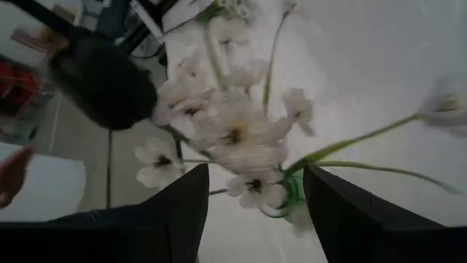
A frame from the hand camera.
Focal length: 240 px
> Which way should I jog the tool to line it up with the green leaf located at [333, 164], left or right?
right
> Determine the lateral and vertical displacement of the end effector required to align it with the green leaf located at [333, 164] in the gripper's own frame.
right 132 mm, down 109 mm
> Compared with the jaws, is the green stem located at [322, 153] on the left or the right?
right
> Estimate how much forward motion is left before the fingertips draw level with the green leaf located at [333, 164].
~214 mm
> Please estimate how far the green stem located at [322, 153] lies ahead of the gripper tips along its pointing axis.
~232 mm
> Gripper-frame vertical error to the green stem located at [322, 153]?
down 101 mm
